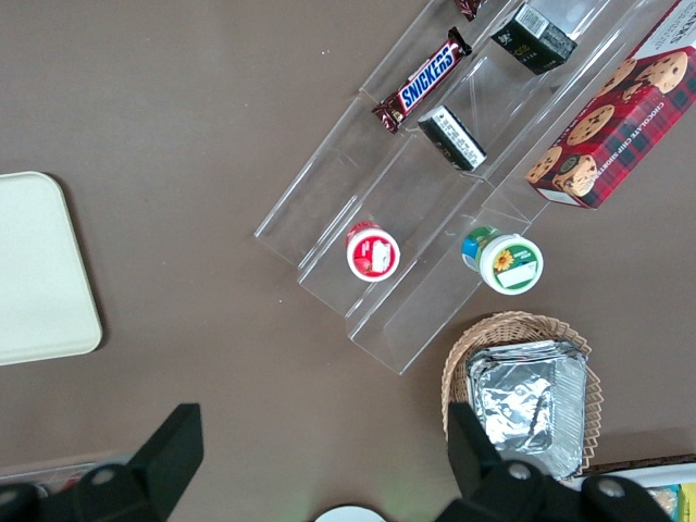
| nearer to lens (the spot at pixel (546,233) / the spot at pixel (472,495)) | spot at pixel (472,495) |
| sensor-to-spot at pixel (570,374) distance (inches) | 23.4 |
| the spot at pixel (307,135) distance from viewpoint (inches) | 22.0 |
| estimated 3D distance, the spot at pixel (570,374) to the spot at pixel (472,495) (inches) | 22.6 |
